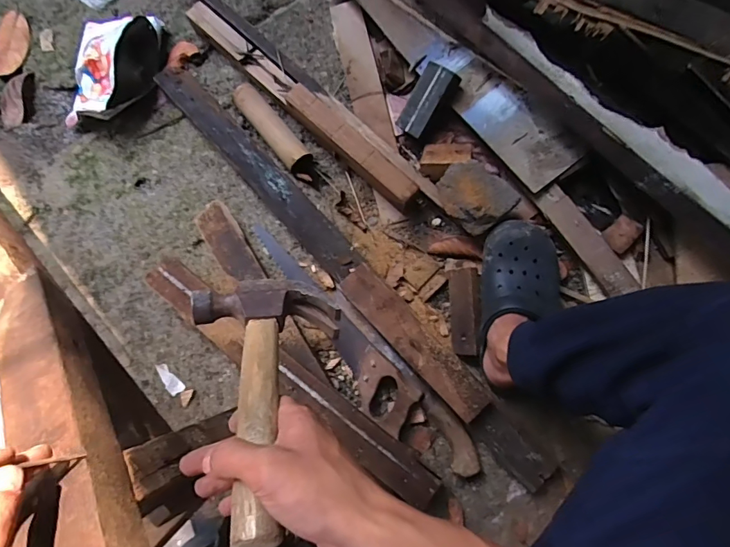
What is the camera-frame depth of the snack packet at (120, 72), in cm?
80.4
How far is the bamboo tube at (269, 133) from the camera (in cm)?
79.7
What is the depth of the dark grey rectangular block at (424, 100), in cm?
73.2
